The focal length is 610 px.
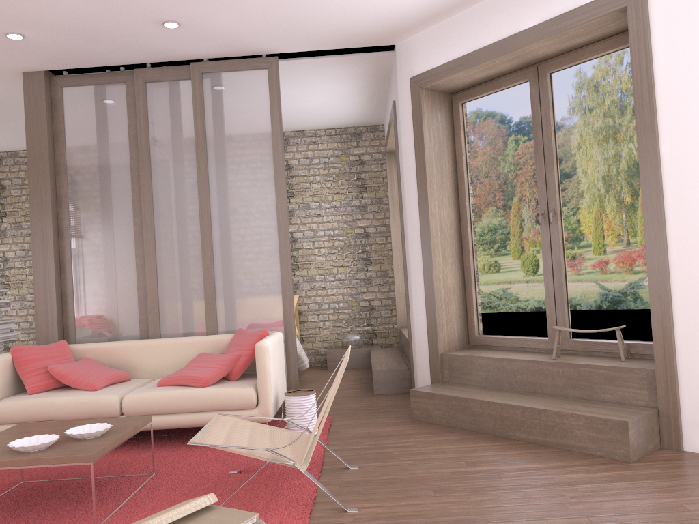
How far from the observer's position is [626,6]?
3.79 m

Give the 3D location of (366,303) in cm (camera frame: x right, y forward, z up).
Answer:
(23, 825, -56)

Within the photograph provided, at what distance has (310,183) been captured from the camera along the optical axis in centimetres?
830

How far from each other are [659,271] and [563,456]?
1.27m

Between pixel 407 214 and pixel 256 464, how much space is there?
257 centimetres

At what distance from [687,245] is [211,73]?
13.5 ft

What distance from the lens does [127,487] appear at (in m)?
3.61

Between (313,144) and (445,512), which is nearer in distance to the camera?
(445,512)

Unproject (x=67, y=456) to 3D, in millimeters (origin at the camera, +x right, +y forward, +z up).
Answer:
(-1393, 2989, -959)

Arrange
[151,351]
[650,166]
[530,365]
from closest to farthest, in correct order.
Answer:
[650,166] < [530,365] < [151,351]

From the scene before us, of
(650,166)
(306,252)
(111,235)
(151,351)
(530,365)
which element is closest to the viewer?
(650,166)

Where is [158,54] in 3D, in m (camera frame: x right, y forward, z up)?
(-1.67, 5.31, 1.82)

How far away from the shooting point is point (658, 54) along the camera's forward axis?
3.68 m

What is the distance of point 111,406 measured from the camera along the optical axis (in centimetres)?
438

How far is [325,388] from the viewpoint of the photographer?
6510 mm

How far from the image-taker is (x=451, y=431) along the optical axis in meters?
4.43

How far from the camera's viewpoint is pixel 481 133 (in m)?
5.19

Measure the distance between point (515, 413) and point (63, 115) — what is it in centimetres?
471

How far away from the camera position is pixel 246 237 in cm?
546

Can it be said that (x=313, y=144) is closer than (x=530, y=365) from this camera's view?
No

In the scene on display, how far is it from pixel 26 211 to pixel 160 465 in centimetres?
580

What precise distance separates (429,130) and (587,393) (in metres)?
2.49
